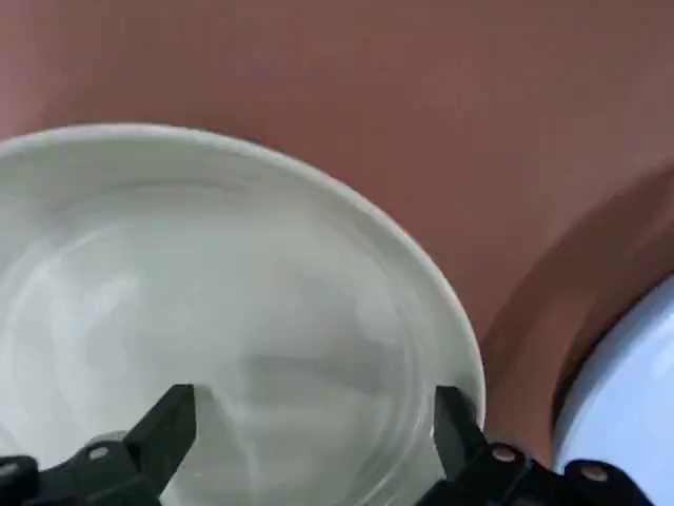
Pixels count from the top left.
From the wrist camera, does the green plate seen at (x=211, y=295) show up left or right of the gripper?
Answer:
For the green plate seen at (x=211, y=295), it's left.
